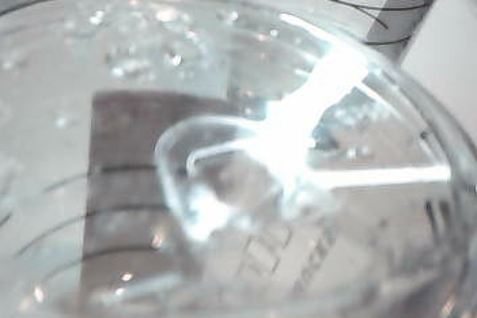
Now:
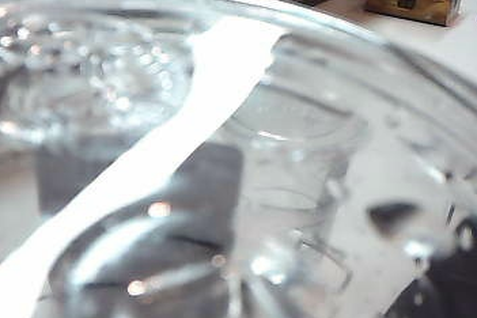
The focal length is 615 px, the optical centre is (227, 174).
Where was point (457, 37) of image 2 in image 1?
out of view
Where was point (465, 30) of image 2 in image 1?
out of view
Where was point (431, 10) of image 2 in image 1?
out of view
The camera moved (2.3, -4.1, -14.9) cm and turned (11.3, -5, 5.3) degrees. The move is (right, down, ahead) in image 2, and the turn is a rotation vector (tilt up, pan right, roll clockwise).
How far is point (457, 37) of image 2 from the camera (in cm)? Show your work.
Match in image 1: out of view, so can't triangulate
Depth ~ 92.6 cm
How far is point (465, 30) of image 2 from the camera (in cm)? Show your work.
Match in image 1: out of view, so can't triangulate
Depth ~ 96.4 cm
